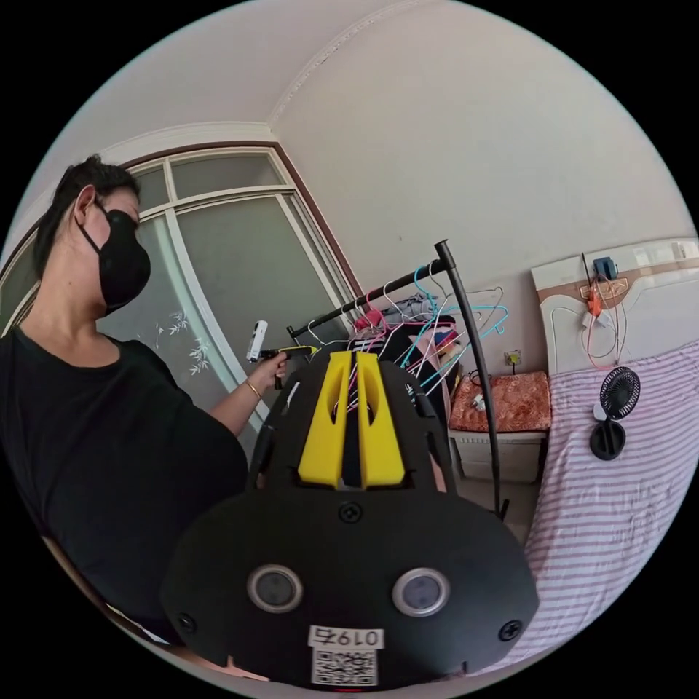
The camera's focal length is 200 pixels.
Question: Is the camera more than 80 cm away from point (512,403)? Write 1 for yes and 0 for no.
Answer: 1

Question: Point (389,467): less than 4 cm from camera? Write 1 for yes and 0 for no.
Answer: 0

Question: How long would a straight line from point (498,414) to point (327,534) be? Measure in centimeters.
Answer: 180.0

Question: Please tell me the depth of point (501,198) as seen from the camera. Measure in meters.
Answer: 0.789

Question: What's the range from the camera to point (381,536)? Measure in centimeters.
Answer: 3.9

